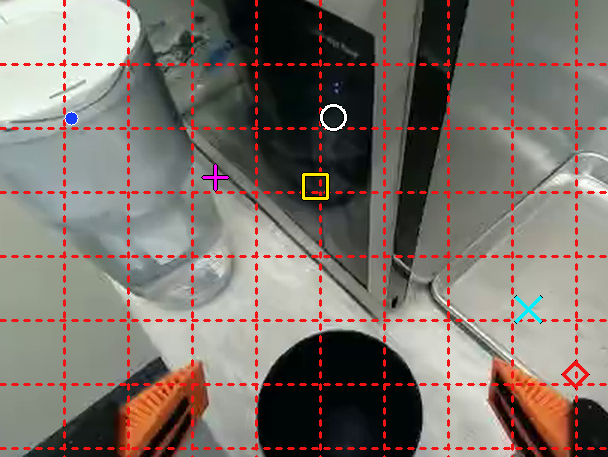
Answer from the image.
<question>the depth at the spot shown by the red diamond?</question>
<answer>roughly 0.307m</answer>
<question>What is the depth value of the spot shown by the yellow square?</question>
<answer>roughly 0.300m</answer>
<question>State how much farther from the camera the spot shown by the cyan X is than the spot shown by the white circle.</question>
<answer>roughly 0.136m</answer>
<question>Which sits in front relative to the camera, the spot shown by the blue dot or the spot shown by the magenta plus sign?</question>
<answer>the spot shown by the blue dot</answer>
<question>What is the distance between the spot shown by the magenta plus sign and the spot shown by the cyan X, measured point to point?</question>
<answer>roughly 0.445m</answer>
